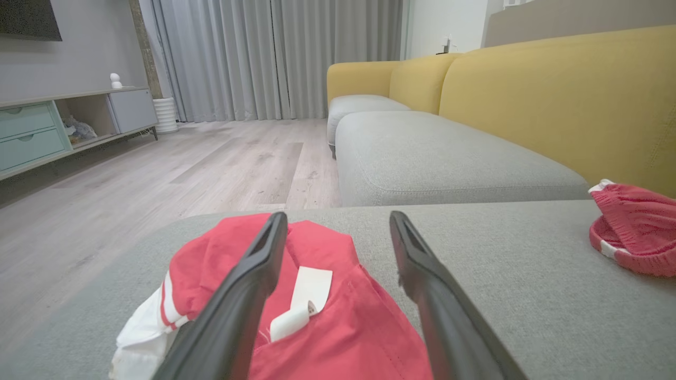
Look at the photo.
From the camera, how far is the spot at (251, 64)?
320 cm

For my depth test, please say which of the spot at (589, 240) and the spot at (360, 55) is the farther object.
the spot at (360, 55)

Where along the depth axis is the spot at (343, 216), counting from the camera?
37 cm

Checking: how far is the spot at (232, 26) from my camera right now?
301 cm

